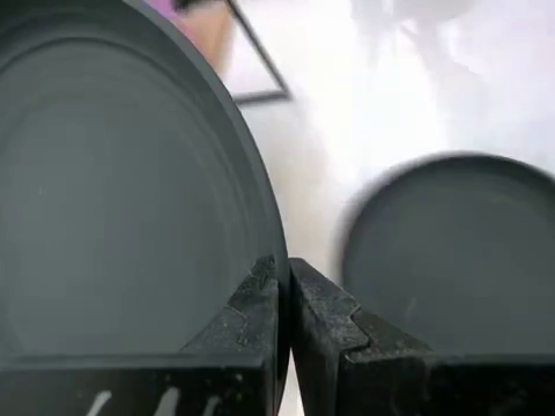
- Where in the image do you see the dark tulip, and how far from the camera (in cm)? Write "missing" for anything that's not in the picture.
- missing
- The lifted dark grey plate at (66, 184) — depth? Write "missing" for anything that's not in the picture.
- Close to 14.0 centimeters.
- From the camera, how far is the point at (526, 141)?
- It's about 33.4 centimeters away.
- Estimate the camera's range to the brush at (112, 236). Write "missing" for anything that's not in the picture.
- missing
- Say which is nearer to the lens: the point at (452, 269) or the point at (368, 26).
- It looks like the point at (452, 269) is nearer.
